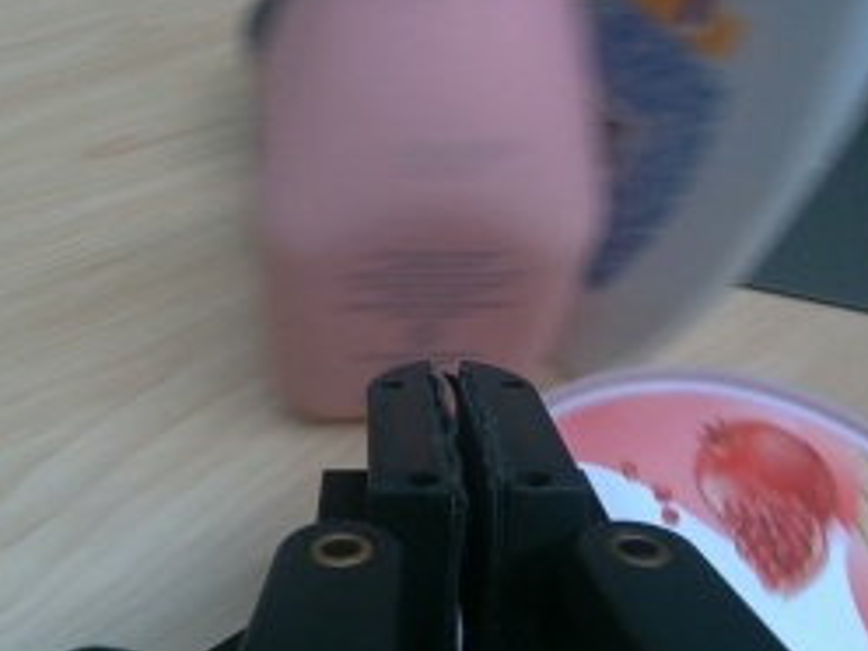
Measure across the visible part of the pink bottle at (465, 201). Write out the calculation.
True span: about 6.5 cm
Opposite edges: (260, 201), (600, 201)
Span in pixels = 600 - 260 = 340 px
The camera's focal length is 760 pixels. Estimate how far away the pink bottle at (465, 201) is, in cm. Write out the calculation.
Distance from the camera = focal length * true span / span in pixels = 760 * 6.5 / 340 = 14.5 cm
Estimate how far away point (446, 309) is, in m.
0.157
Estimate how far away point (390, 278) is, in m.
0.148
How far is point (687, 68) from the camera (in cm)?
14.2
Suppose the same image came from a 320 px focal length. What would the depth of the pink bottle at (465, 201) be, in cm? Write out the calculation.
Distance from the camera = focal length * true span / span in pixels = 320 * 6.5 / 340 = 6.1 cm
